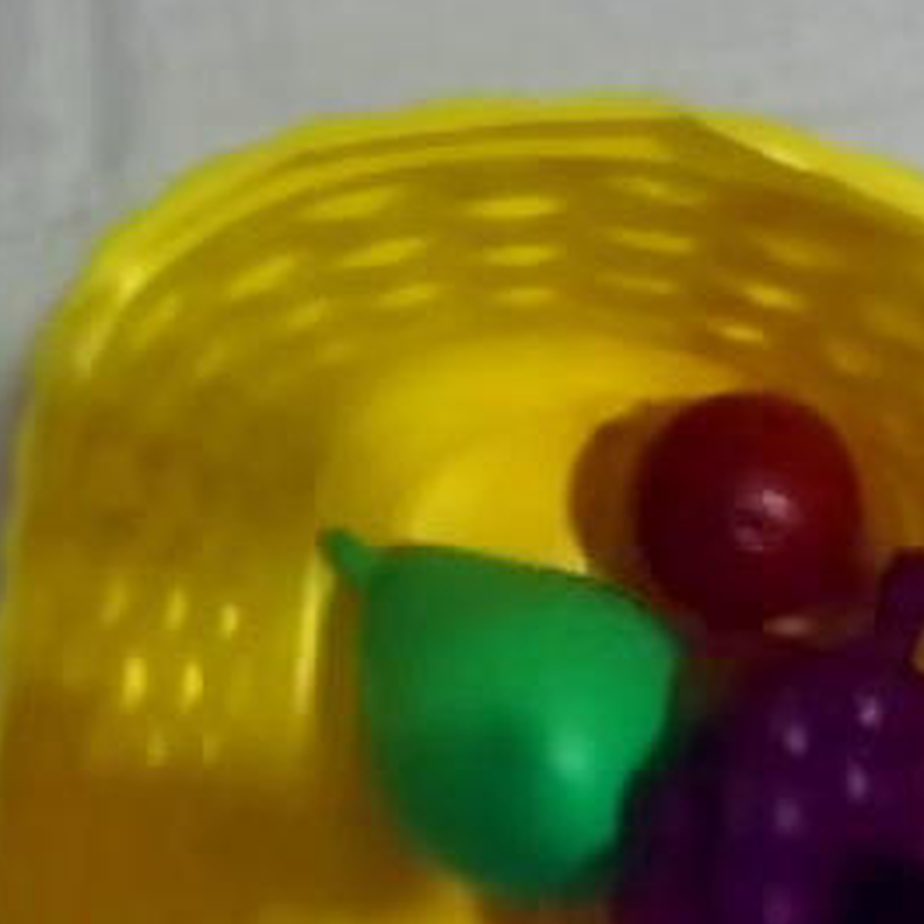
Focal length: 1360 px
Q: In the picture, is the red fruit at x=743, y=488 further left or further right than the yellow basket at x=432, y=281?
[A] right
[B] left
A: A
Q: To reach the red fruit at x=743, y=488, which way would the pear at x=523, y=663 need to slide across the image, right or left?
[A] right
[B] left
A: A
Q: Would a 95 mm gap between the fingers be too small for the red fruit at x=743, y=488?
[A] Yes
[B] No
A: B
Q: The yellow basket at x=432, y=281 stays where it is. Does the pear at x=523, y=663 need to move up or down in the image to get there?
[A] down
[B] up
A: B
